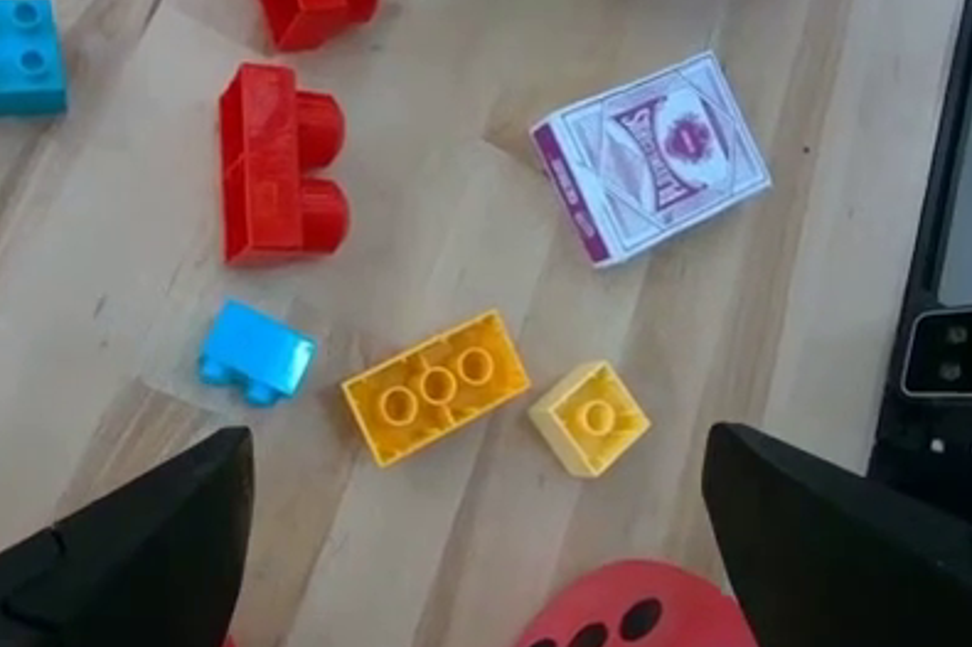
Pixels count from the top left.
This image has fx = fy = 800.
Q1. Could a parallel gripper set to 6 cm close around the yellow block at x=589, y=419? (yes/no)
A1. Yes.

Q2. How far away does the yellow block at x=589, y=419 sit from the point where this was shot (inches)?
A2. 12.1 in.

